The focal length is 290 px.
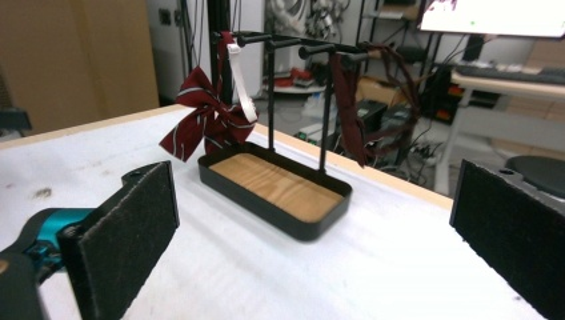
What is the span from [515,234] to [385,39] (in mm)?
3361

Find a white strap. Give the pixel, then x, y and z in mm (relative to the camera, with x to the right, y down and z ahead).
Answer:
(240,83), at (-53, -97, 371)

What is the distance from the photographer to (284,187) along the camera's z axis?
1.263 feet

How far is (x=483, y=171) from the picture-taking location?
0.267 ft

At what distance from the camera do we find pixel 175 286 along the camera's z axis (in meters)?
0.254

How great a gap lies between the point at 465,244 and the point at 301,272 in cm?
19.1

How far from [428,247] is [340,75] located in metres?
0.209

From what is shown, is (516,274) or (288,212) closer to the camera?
(516,274)

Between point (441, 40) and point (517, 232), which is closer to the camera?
point (517, 232)

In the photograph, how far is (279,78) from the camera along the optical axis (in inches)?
114.53

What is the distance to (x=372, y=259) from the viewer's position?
0.294 meters

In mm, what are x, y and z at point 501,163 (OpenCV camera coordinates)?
(1503, 27, 1970)

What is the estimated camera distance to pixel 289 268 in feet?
0.913

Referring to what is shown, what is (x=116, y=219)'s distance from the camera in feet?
0.210

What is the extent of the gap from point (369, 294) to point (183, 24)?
2.058 metres

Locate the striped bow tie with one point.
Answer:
[209,123]

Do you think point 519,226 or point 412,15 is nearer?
point 519,226

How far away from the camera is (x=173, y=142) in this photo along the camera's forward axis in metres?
0.384

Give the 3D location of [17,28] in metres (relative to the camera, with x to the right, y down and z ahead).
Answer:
(-1.304, -0.645, 1.424)
